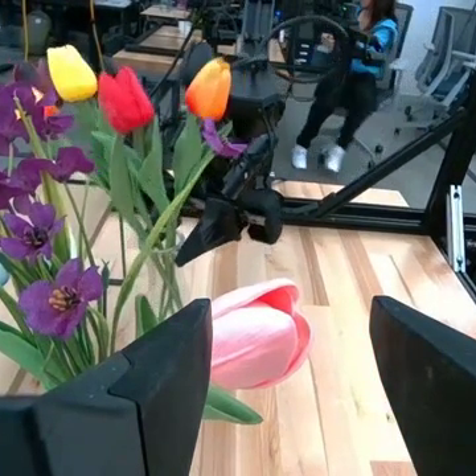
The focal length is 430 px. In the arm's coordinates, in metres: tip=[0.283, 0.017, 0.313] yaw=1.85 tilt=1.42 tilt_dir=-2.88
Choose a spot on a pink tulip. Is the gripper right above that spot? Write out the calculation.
Pink tulip: at (254, 345)
Going straight down, the gripper lands: below the image
Offset right in the image ~ -0.008 m
Offset up in the image ~ 0.020 m
Image right, in the arm's axes = (cos(yaw), sin(yaw)) = (cos(1.85), sin(1.85)) = (-0.276, 0.961)
Image up, in the arm's axes = (-sin(yaw), cos(yaw)) = (-0.961, -0.276)
Move = offset right * image right + offset up * image up = -0.008 * (-0.276, 0.961) + 0.020 * (-0.961, -0.276) = (-0.017, -0.013) m
New position = tip + move = (0.283, 0.017) + (-0.017, -0.013) = (0.266, 0.004) m
Distance to move = sqrt((-0.017)**2 + (-0.013)**2) = 0.021 m
Lined up (within 0.02 m)? 0.021 >= 0.02, so no
